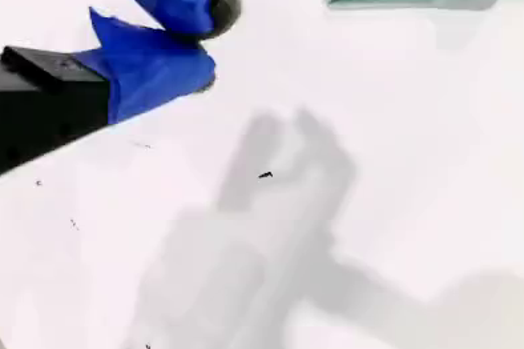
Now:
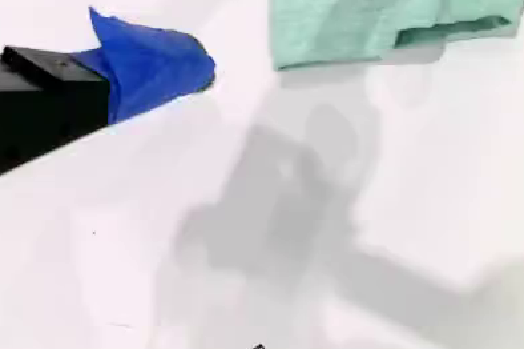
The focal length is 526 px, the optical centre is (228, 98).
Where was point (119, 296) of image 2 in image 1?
[145, 139]
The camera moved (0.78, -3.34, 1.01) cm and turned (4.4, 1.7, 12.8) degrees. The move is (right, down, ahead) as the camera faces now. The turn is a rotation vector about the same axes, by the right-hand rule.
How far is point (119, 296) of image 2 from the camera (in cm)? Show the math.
Same point in image 1: (145, 139)
Lens distortion: small
Without the rotation = (145, 139) rotated by (-4.4, -1.7, -12.8) degrees = (144, 199)
Parallax in y = 199 − 296 = -97 px
Pixels from centre = 199 − 98 = 101 px
Depth = (focal length × move down − pixels from centre × move ahead) / parallax = (526 × (-3.34) − 101 × 1.01) / (-97) = (-1756.84 − 102.01) / (-97) = -1858.85 / (-97) = 19.2 cm
